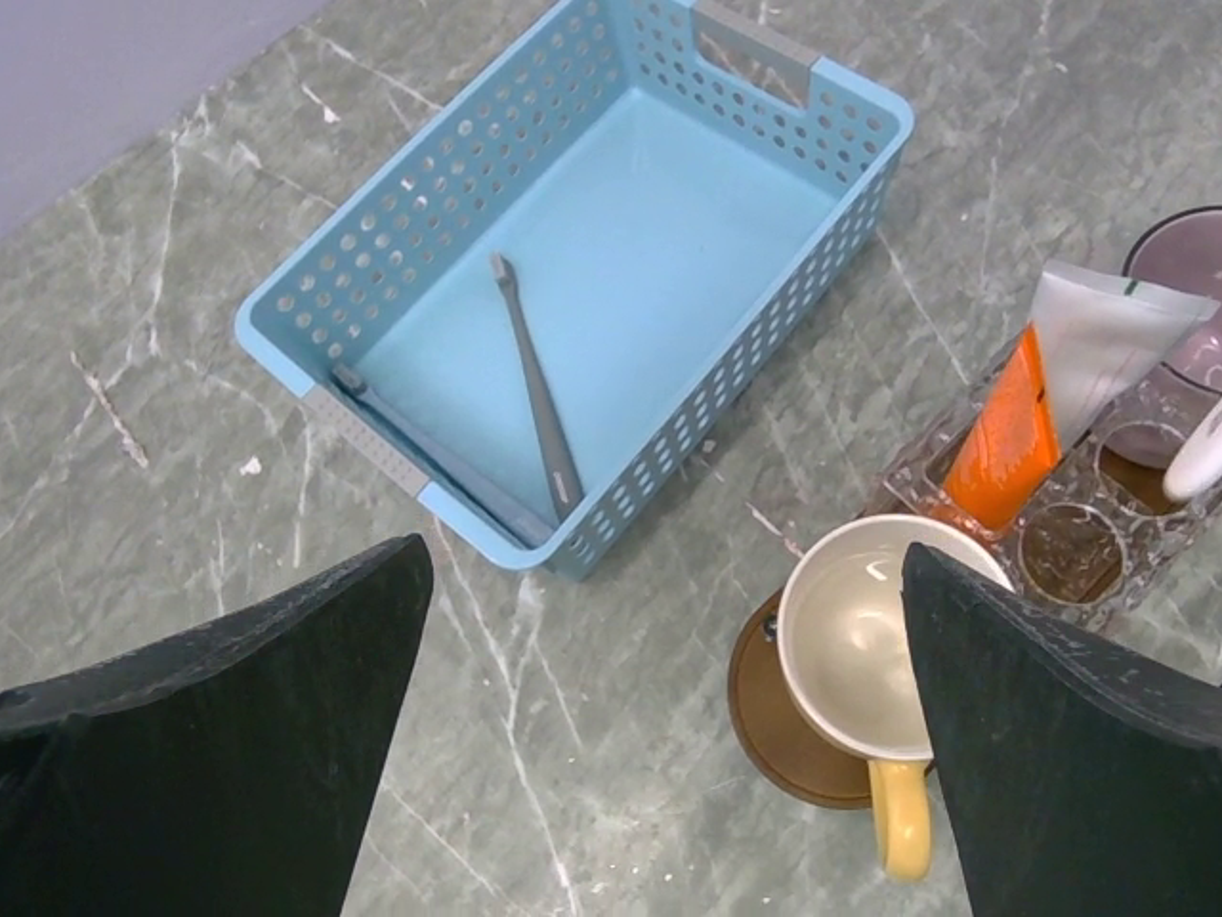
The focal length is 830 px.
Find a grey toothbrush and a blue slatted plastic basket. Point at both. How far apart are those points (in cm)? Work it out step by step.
Grey toothbrush: at (548, 430), depth ≈ 44.4 cm
Blue slatted plastic basket: at (673, 195), depth ≈ 49.8 cm
Difference across the image ≈ 15.8 cm
Depth difference = 49.8 − 44.4 = 5.4 cm
Distance = √(difference across the image² + depth difference²) = √(15.8² + 5.4²) = 16.7 cm
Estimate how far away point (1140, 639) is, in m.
0.385
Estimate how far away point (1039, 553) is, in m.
0.299
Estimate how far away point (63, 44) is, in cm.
50.3
